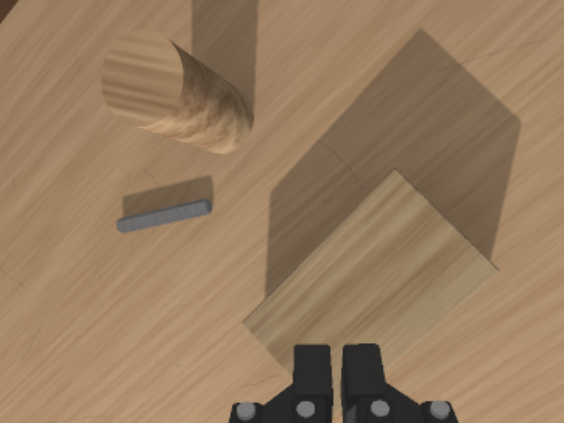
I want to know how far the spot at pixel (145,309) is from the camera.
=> roughly 275 mm
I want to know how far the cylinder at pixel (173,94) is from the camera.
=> roughly 187 mm
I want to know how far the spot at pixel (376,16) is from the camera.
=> roughly 241 mm
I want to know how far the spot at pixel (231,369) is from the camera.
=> roughly 259 mm
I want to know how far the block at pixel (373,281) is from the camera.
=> roughly 204 mm
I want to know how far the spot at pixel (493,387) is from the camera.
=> roughly 219 mm
